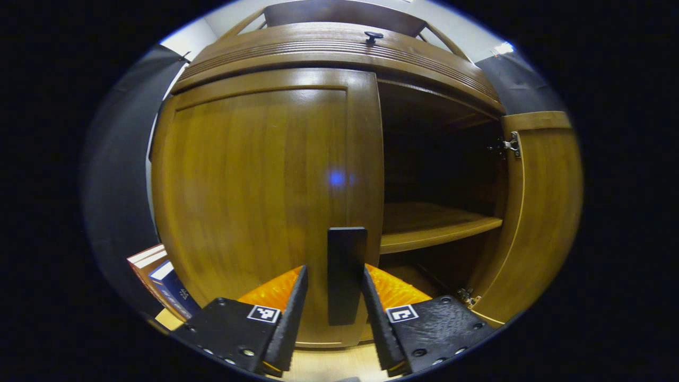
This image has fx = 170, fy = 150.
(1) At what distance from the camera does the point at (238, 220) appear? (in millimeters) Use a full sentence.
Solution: The z-distance from the camera to the point at (238, 220) is 147 mm.
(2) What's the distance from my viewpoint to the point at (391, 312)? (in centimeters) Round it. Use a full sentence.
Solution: From the lens, the point at (391, 312) is about 6 cm away.
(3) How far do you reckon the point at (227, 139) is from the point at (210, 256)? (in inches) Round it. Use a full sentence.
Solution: The vector from the point at (227, 139) to the point at (210, 256) has a length of 6 in.
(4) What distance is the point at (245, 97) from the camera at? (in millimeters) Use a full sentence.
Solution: Measured from the camera, the point at (245, 97) is 131 mm away.
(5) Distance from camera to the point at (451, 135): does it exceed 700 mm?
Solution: nope
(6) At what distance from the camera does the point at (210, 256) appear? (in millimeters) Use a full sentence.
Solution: The point at (210, 256) has a depth from the camera of 146 mm.
